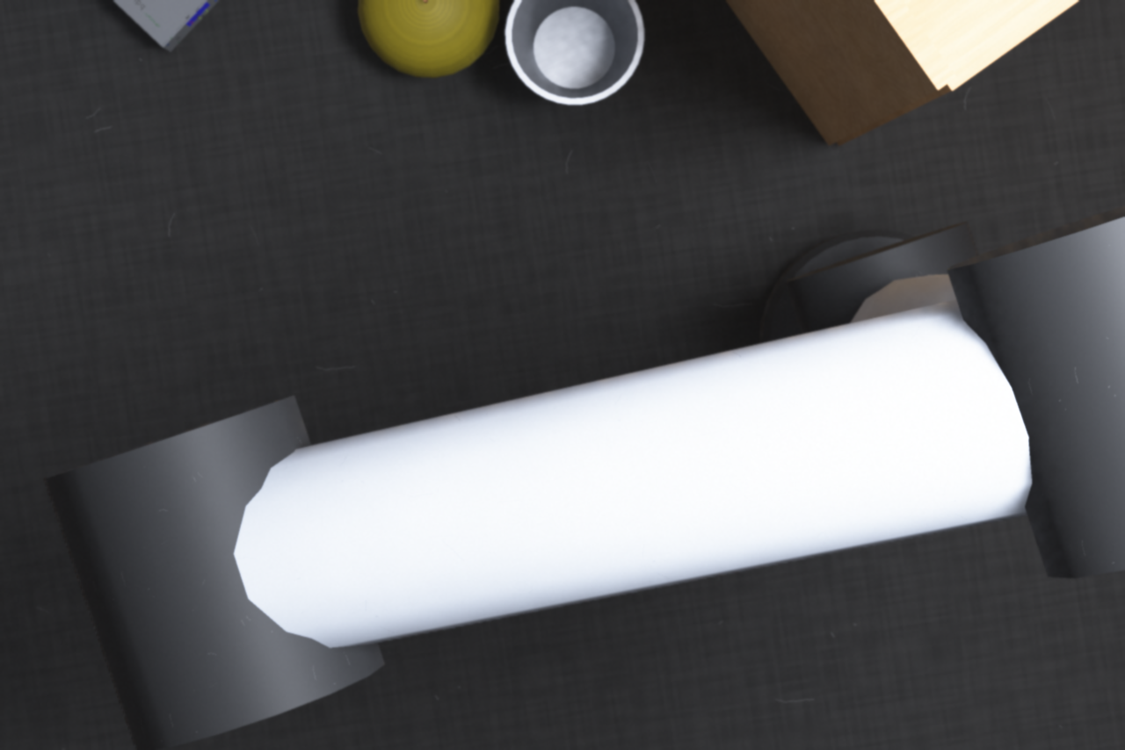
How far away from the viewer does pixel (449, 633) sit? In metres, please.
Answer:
Roughly 1.70 m.
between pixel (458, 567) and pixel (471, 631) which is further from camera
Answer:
Pixel (471, 631).
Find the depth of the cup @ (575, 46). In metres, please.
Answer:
Roughly 1.69 m.
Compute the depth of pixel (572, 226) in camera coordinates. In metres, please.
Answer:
Roughly 1.69 m.
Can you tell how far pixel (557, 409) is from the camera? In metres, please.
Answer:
Roughly 1.02 m.
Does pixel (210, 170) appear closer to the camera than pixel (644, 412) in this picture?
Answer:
No.
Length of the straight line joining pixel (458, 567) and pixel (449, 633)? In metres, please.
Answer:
Roughly 0.68 m.
